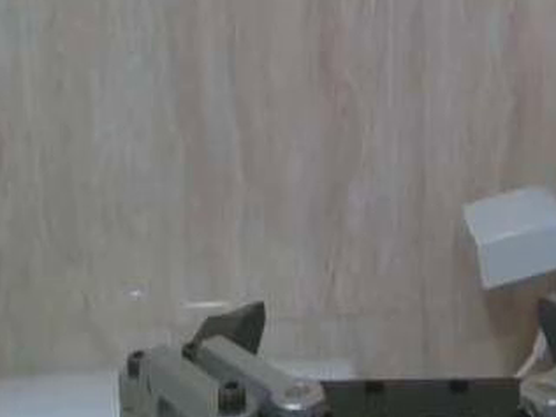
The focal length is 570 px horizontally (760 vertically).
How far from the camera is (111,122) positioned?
2.226 ft

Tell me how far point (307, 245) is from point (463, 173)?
0.643 feet

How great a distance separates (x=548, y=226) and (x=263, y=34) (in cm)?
34.3

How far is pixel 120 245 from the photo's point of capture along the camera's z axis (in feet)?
2.311

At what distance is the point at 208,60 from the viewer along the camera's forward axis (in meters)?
0.655

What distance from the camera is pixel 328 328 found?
2.288ft

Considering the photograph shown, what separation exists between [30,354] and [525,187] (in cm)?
60.2

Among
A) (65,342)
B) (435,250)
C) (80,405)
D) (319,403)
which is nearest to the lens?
(319,403)

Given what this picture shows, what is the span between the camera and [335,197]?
66.9 cm

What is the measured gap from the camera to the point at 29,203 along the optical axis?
2.318 ft

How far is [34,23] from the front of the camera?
2.196 feet

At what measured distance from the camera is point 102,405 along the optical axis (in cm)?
60.4

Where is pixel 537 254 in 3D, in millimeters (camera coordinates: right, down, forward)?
(247, 34, 516)

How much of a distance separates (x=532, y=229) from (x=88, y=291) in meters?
0.502

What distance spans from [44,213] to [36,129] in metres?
0.073

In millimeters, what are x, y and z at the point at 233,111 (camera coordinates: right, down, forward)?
(-48, -84, 662)

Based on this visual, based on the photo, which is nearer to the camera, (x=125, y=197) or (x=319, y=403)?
(x=319, y=403)

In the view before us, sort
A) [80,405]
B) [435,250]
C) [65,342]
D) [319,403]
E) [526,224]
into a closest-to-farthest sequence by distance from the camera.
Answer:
[319,403] → [526,224] → [80,405] → [435,250] → [65,342]

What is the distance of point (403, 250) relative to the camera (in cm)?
67.1

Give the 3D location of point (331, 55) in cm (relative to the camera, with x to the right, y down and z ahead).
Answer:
(6.2, -13.1, 64.0)

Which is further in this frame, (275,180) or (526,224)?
(275,180)

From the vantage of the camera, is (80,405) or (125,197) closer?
(80,405)

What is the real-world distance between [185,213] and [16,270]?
0.656ft
